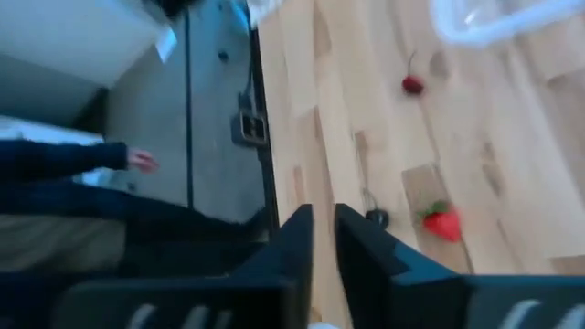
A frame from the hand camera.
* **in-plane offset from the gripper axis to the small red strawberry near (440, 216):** right 4.8 inches, down 3.3 inches
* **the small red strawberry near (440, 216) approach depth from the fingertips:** 5.7 inches
